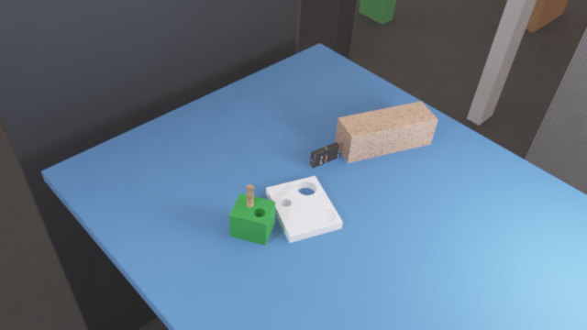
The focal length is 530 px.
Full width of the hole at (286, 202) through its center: 2.1 centimeters
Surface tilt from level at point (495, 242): 0°
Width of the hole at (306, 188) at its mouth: 3.8 centimeters
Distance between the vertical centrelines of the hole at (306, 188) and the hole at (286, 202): 5.5 centimeters
